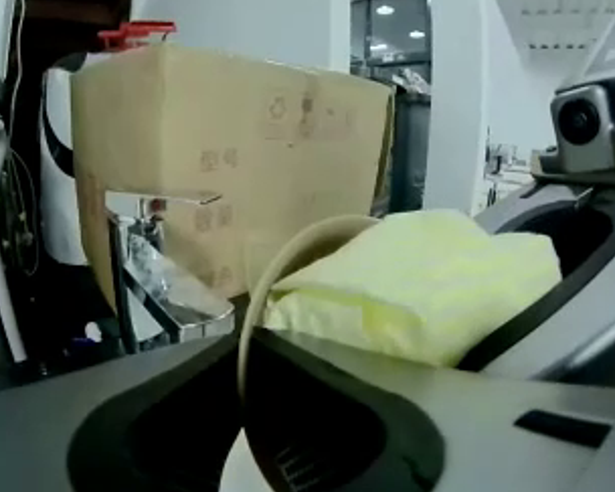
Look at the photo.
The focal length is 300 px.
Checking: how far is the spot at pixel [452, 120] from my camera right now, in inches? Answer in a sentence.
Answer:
The spot at pixel [452, 120] lies at roughly 51.4 inches from the camera.
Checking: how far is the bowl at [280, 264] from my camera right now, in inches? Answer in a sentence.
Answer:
The bowl at [280, 264] lies at roughly 4.9 inches from the camera.
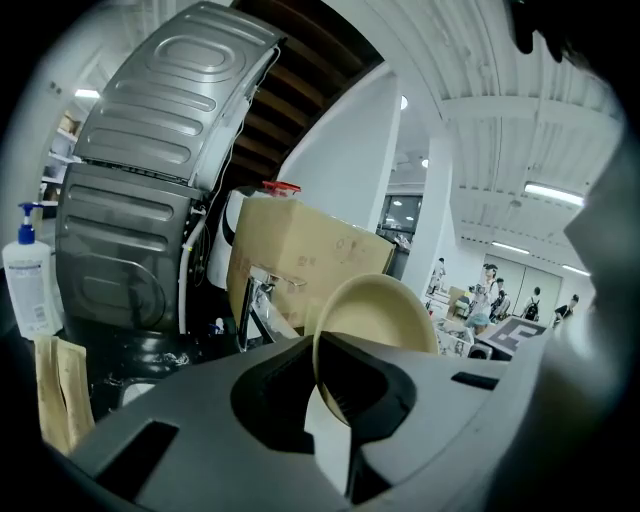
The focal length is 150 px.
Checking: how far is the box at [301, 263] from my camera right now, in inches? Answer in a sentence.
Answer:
The box at [301, 263] lies at roughly 14.4 inches from the camera.
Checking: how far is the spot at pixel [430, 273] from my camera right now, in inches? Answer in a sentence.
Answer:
The spot at pixel [430, 273] lies at roughly 47.9 inches from the camera.
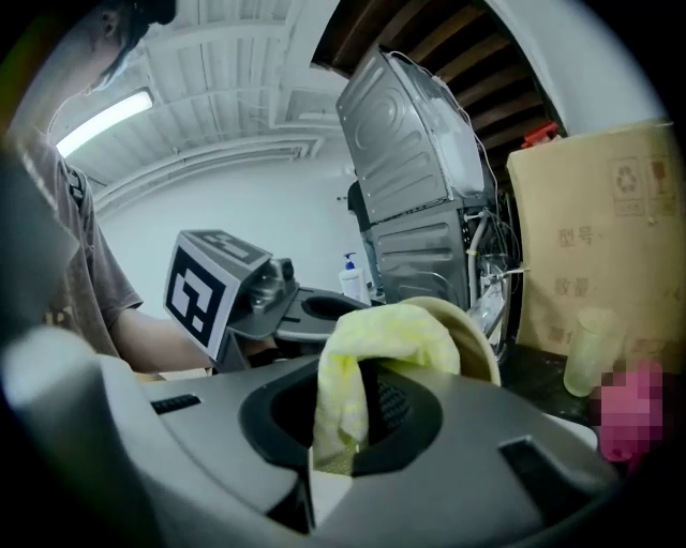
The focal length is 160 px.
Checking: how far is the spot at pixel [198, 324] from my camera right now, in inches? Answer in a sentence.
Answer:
The spot at pixel [198, 324] lies at roughly 3.1 inches from the camera.
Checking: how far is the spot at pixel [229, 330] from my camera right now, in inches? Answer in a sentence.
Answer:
The spot at pixel [229, 330] lies at roughly 3.2 inches from the camera.
